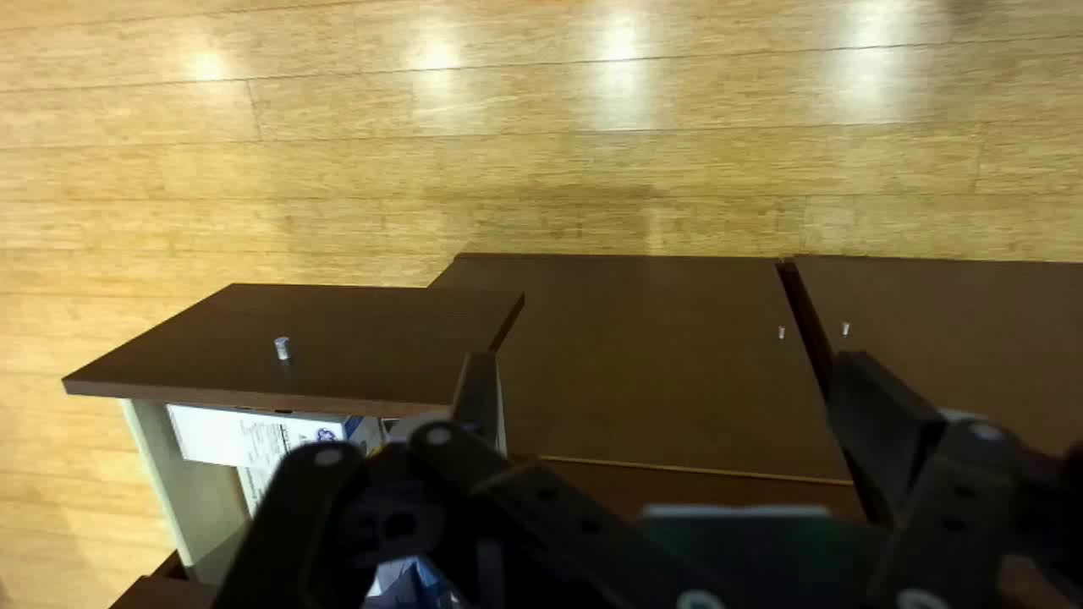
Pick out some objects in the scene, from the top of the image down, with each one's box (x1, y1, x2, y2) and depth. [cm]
1. dark brown wooden cabinet: [432, 255, 849, 481], 91.9 cm
2. dark brown wooden cabinet: [792, 256, 1083, 454], 90.3 cm
3. dark brown wooden cabinet: [63, 284, 522, 417], 53.7 cm
4. white cardboard box: [167, 403, 366, 471], 57.0 cm

